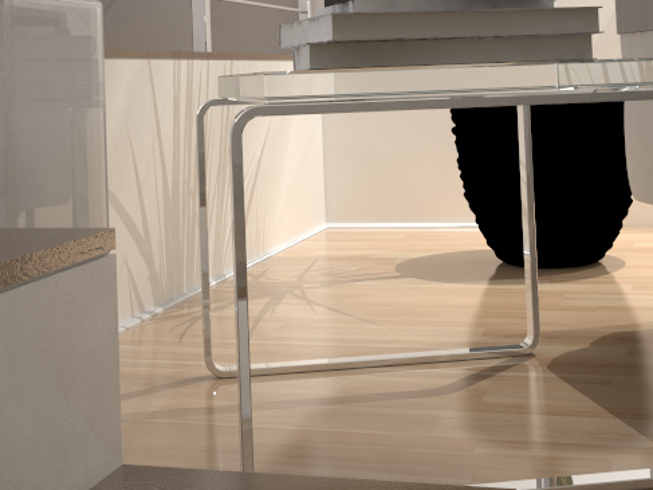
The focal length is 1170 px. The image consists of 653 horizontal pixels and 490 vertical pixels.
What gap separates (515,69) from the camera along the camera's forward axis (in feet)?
3.56

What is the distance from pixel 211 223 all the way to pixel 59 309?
1627 mm

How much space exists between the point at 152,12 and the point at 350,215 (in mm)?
779

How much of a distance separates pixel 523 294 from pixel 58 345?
1504 millimetres

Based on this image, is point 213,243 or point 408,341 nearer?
point 408,341

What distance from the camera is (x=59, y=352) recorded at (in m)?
0.70

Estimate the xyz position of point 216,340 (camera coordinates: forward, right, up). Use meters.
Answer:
(1.84, -0.17, -0.14)

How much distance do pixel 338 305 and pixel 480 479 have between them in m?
0.90

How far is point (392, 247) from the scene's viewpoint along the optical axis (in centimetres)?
273

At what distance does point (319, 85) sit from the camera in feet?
3.46

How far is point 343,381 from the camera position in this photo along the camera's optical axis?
1.57m

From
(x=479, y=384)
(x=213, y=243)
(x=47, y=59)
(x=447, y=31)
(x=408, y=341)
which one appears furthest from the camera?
(x=213, y=243)

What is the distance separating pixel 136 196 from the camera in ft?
6.51

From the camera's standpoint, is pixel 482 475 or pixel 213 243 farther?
pixel 213 243

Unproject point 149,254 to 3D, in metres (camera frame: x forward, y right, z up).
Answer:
(2.04, -0.30, -0.01)

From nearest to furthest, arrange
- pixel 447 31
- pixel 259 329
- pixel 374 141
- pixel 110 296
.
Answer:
1. pixel 110 296
2. pixel 447 31
3. pixel 259 329
4. pixel 374 141

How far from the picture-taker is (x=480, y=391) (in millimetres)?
1508

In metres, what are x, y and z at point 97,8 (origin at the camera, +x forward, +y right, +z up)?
(1.13, -0.23, 0.23)

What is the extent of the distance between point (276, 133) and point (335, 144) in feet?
1.30

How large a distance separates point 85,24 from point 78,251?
45cm

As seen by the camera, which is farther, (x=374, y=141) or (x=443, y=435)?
(x=374, y=141)

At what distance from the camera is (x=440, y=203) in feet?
9.98

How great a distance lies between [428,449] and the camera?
1294mm
